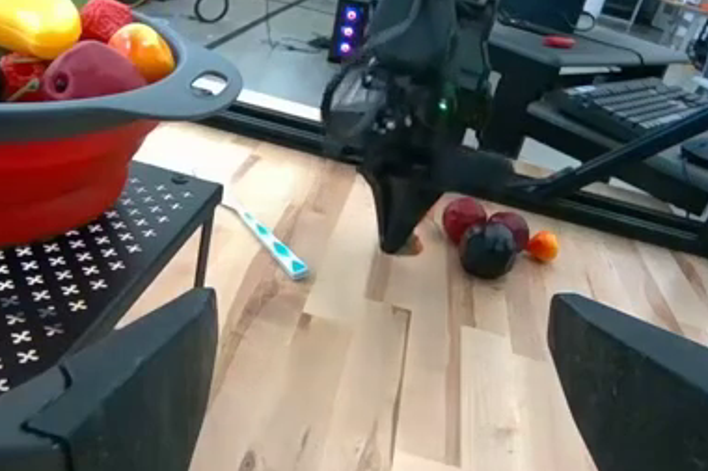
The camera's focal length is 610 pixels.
> If a vertical line swept across the image from left to right, which would it hit last: the red strawberry at (105,12) or the small red fruit at (464,213)?
the small red fruit
> If you average the pixel positions of the red strawberry at (105,12) and the small red fruit at (464,213), is the result to the right or left of the red strawberry at (105,12)?
right
> Hit the small dark fruit at (489,241) from its left side, as seen in the image: would it move toward the picture's middle?
no
> Using a depth slice that isolates whichever of the small red fruit at (464,213) and the red strawberry at (105,12) is nearer, would the slice exclude the red strawberry at (105,12)?
no
> Dragging the small dark fruit at (489,241) to the right in the image: away from the centre or toward the centre?
away from the centre
